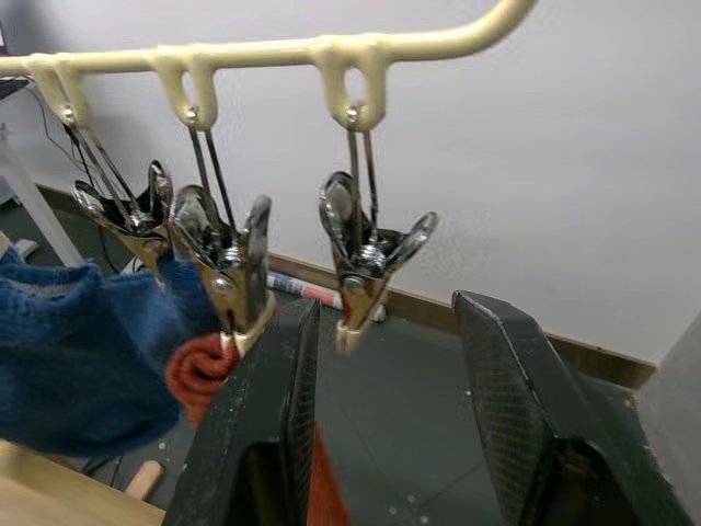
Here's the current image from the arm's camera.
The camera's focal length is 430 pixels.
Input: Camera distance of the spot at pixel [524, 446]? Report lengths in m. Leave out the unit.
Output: 0.065
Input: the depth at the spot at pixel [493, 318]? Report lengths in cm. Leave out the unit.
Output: 8.1
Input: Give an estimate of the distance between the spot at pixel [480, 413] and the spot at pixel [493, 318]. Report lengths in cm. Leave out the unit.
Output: 2.1
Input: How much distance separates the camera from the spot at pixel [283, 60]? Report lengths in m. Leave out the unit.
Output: 0.147
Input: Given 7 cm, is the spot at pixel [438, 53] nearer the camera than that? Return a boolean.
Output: False
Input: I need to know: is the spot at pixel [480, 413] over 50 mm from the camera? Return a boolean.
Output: True
